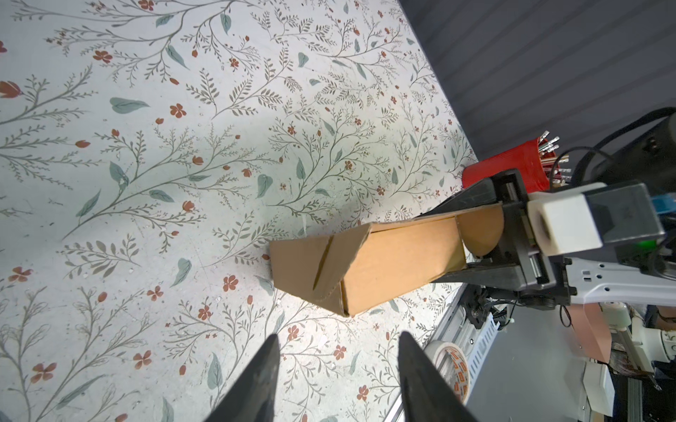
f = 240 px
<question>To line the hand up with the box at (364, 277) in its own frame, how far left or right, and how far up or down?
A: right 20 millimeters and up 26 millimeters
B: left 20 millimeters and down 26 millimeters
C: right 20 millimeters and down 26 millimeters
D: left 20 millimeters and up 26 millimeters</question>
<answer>C: right 20 millimeters and down 26 millimeters</answer>
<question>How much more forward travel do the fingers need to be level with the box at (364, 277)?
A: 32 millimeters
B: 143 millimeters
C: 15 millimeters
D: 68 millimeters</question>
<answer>D: 68 millimeters</answer>
